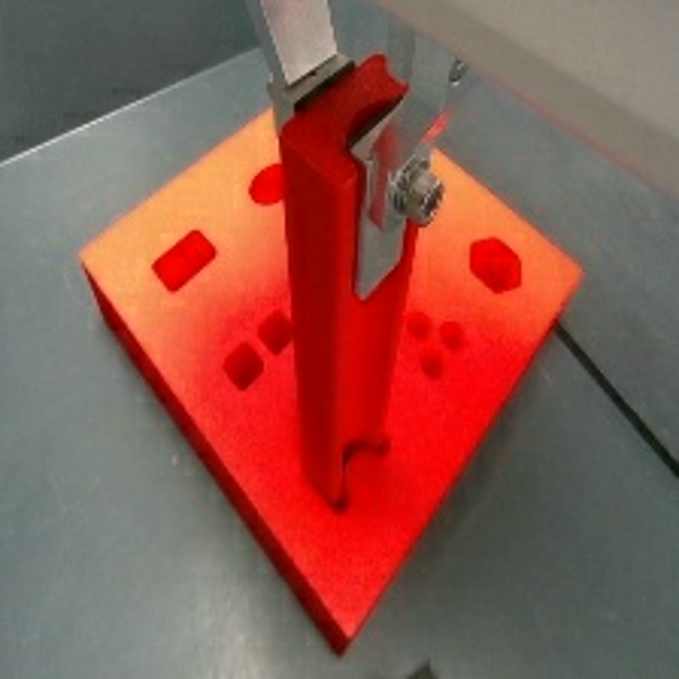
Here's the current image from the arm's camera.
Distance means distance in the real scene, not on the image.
Euclidean the spot at pixel (89, 153)–the spot at pixel (413, 662) - 38.0 centimetres
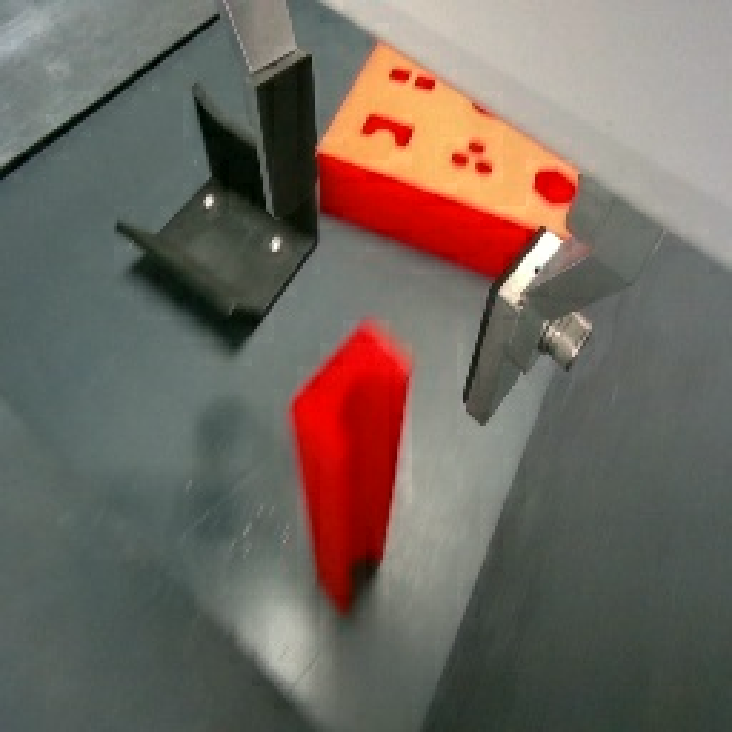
Euclidean the spot at pixel (141, 72)–the spot at pixel (476, 699) - 56.0 centimetres
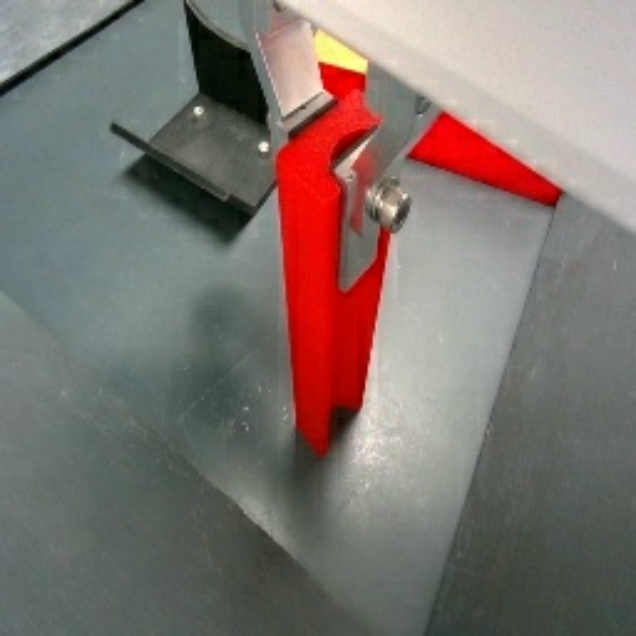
Euclidean the spot at pixel (36, 38)–the spot at pixel (272, 599) - 47.5 centimetres
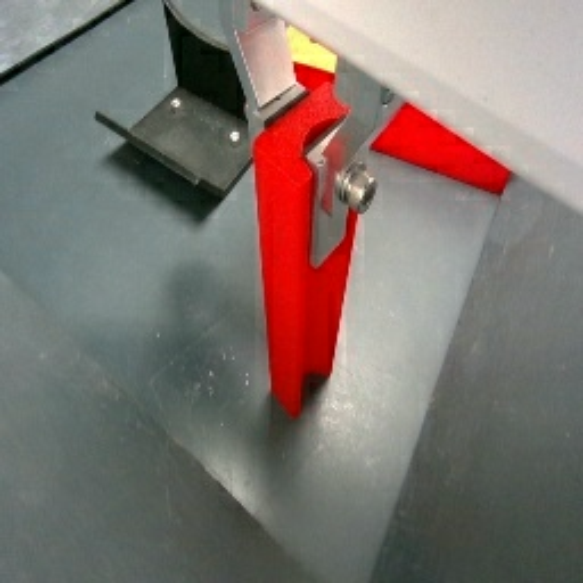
Euclidean the spot at pixel (176, 64)–the spot at pixel (511, 370) - 36.1 centimetres
